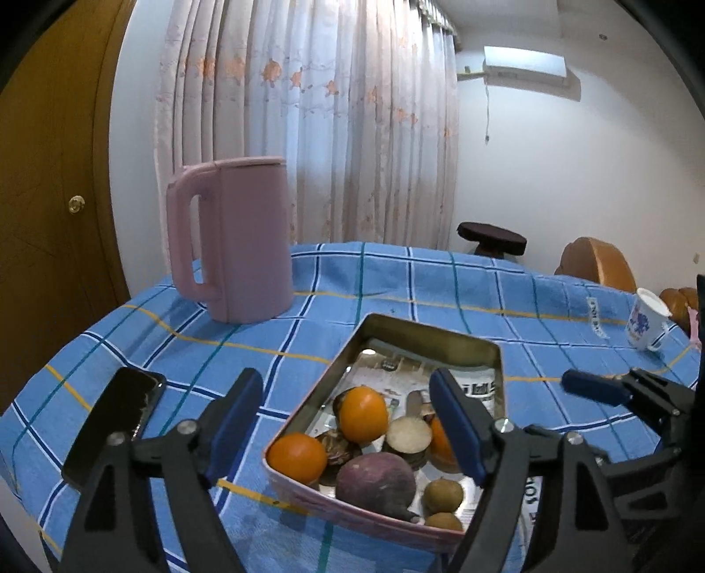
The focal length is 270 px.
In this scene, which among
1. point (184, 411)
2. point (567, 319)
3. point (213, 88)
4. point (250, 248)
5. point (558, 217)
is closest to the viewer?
point (184, 411)

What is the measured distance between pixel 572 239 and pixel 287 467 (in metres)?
2.73

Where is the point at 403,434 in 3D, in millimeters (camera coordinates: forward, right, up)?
(171, 41, -93)

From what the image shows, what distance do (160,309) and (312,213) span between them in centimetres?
100.1

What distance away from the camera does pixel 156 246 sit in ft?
2.47

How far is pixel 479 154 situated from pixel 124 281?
2.75 m

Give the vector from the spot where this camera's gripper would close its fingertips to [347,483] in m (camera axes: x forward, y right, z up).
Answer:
(-0.004, 0.002, -0.067)

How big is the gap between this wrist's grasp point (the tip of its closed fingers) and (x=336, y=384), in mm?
127

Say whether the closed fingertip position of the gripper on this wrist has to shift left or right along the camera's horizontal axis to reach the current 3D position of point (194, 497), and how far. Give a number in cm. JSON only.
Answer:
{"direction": "left", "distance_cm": 3.6}

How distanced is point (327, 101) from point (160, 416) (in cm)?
128.0

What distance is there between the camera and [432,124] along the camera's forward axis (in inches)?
66.21

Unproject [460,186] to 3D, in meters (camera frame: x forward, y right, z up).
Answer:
(2.252, 1.105, 1.103)

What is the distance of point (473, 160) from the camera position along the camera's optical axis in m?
2.08

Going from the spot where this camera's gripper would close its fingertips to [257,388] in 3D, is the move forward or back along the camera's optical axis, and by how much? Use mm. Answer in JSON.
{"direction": "back", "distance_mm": 25}

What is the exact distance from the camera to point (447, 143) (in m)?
1.93

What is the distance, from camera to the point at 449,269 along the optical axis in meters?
0.42

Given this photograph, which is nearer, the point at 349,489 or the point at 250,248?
the point at 349,489

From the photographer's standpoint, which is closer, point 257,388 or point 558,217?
point 257,388

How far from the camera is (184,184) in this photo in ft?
0.73

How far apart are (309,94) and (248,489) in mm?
1314

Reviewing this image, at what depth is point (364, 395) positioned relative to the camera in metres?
0.18

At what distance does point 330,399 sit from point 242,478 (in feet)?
0.35

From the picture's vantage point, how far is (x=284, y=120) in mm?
891

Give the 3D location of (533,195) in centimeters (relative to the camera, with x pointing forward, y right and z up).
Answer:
(186.8, 171.5, 96.0)

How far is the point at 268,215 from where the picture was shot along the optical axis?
0.31m

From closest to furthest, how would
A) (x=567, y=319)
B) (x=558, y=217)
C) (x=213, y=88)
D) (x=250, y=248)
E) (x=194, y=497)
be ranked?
(x=194, y=497), (x=250, y=248), (x=567, y=319), (x=213, y=88), (x=558, y=217)
